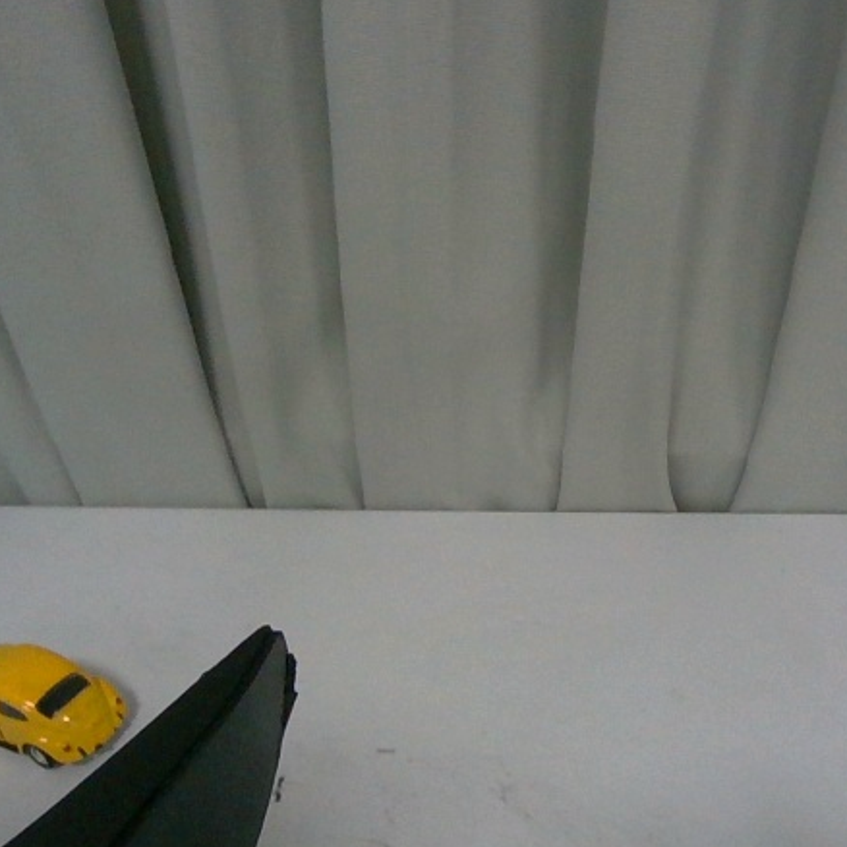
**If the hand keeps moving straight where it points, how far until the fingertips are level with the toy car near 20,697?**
About 18.5 cm.

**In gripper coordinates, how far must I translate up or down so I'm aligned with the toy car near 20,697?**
Down by 21.5 cm.

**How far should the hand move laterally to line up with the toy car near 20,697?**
Left by 24.2 cm.

